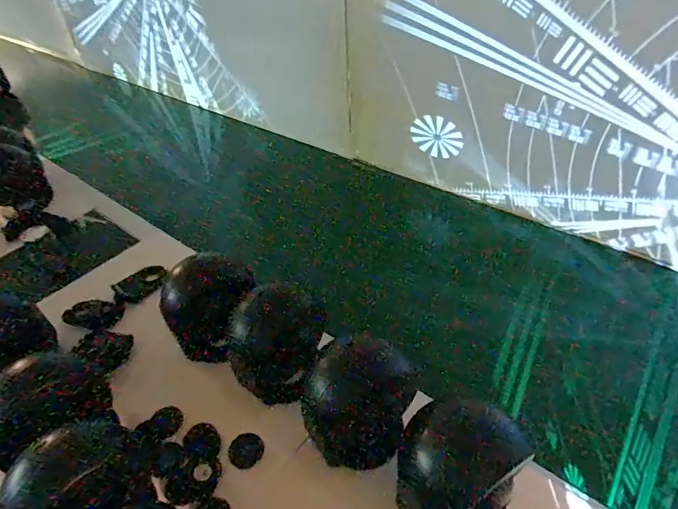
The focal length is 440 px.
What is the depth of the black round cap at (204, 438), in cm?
49.6
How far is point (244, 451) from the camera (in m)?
0.485
